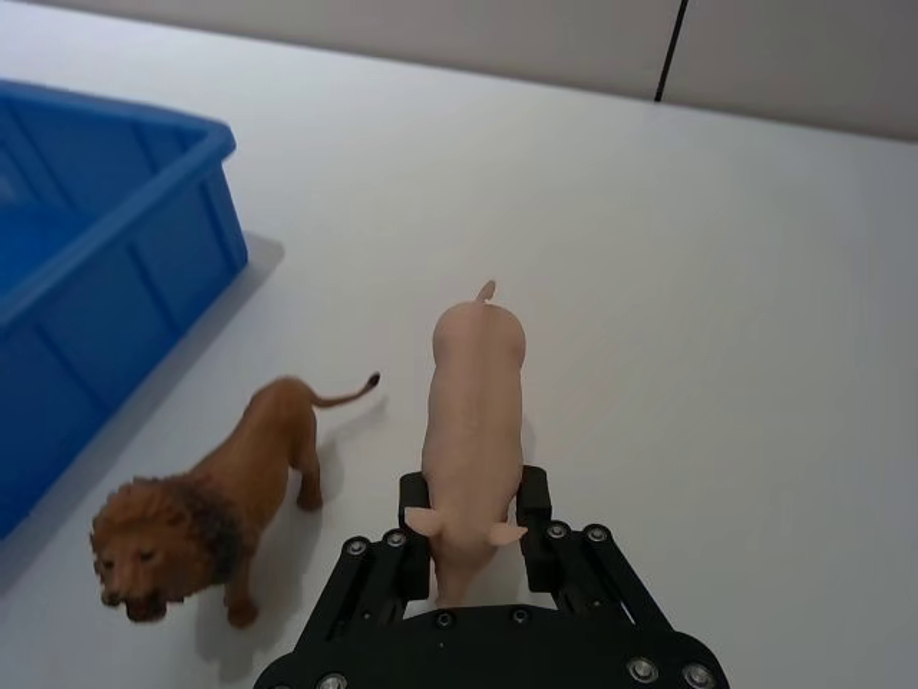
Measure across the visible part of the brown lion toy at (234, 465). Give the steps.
Real size ≈ 7.8 cm
Endpoints: (144, 621), (285, 377)
Size in the image = √((285 − 144)² + (621 − 377)²) = 282 px
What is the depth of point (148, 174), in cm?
28.0
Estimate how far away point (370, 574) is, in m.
0.137
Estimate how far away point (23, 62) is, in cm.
46.3
